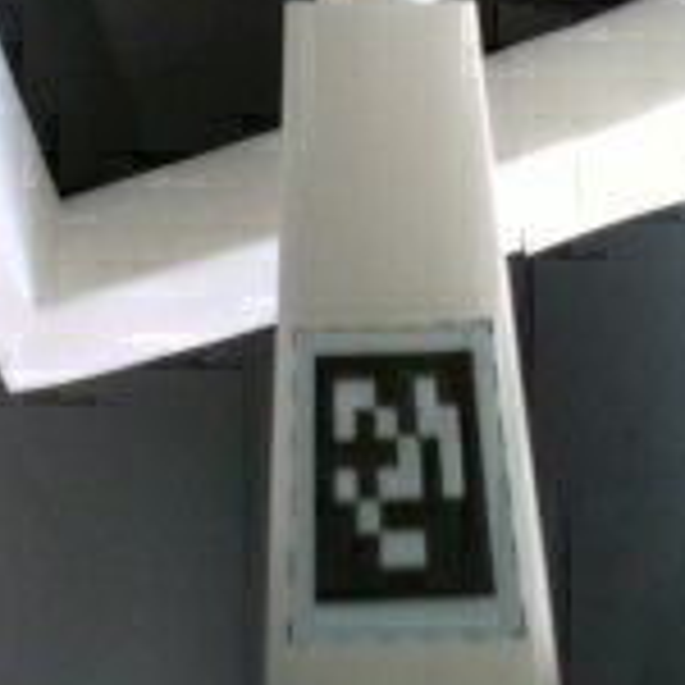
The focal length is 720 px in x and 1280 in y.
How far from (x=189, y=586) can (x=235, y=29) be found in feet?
0.600

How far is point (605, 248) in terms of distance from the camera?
258 mm

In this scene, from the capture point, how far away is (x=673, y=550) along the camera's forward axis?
13.19 inches

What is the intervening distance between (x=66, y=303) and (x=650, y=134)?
17.8 centimetres

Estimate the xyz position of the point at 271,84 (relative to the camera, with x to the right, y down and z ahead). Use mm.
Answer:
(-22, -46, 232)

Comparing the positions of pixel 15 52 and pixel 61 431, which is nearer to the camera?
pixel 15 52

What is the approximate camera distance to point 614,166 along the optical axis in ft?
0.672

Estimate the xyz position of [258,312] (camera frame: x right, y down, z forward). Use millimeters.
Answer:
(-27, -5, 230)

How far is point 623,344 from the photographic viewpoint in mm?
278

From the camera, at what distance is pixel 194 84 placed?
23.2 cm

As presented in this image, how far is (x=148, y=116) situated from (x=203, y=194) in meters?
0.023

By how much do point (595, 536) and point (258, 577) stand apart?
0.161 metres

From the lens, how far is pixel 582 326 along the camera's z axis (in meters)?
0.275

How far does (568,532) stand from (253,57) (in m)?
0.194

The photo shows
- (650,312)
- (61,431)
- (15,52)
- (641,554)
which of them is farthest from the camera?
(641,554)

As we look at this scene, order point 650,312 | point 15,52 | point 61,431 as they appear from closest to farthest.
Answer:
point 15,52 < point 650,312 < point 61,431

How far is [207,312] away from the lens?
231mm

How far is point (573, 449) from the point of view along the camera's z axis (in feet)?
1.000

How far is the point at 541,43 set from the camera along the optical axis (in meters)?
0.218

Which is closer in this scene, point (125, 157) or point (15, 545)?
point (125, 157)

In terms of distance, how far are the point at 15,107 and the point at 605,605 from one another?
0.288 meters

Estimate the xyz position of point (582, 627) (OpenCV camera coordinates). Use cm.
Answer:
(12.2, 8.2, 36.3)

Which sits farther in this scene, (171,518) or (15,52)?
(171,518)
